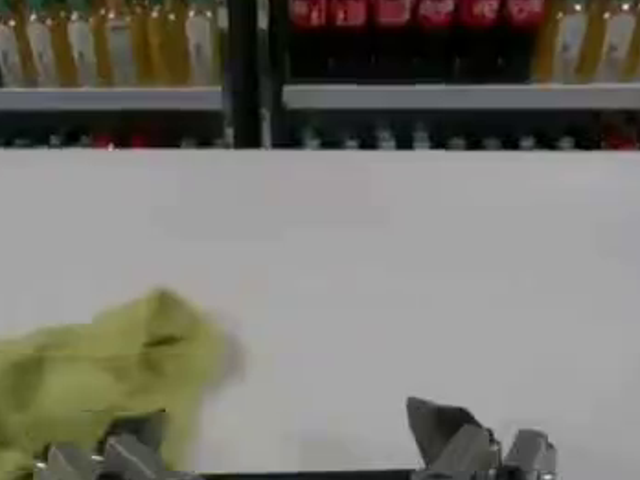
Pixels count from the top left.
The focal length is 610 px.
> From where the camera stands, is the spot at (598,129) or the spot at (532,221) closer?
the spot at (532,221)
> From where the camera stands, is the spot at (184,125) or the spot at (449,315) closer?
the spot at (449,315)
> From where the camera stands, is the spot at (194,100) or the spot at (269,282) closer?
the spot at (269,282)
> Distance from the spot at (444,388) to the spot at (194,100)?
about 896 millimetres
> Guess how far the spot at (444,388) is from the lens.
about 319 millimetres
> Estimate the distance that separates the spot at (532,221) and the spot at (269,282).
about 223 millimetres
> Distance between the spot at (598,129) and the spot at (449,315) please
about 1036 millimetres
